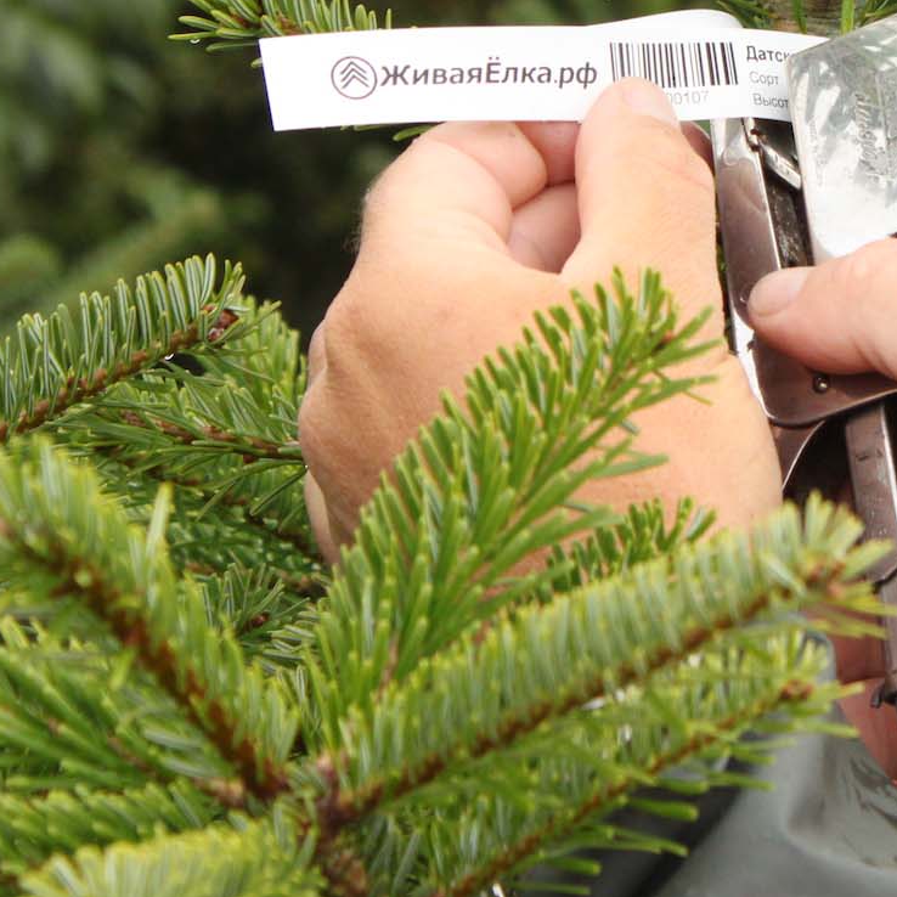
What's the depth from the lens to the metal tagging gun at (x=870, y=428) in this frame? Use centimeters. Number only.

57.7

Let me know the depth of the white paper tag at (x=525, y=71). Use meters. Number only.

0.593

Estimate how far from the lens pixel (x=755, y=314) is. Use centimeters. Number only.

58.5

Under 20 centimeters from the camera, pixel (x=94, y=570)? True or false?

False

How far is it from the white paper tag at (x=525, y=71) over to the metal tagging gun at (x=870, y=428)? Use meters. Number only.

0.113

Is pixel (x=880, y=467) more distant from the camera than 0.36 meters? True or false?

True

